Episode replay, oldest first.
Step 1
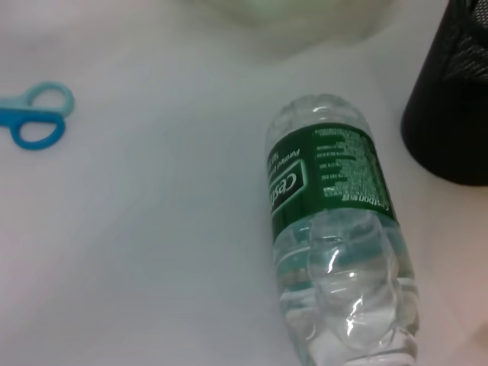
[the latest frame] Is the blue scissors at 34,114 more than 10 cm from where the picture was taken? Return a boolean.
true
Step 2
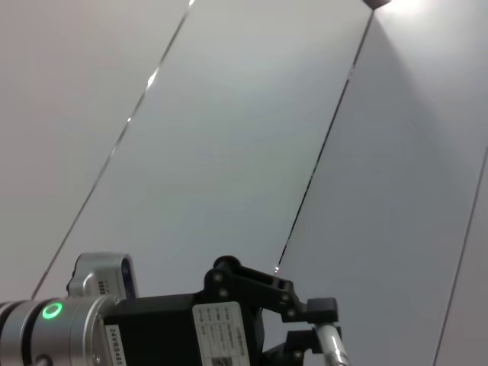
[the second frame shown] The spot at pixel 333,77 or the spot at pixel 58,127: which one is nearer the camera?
the spot at pixel 58,127
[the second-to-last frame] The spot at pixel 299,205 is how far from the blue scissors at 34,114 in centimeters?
around 19.9 cm
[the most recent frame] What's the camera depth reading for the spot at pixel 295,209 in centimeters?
around 99.1 cm
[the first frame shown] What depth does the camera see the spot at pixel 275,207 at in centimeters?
around 23.1 cm
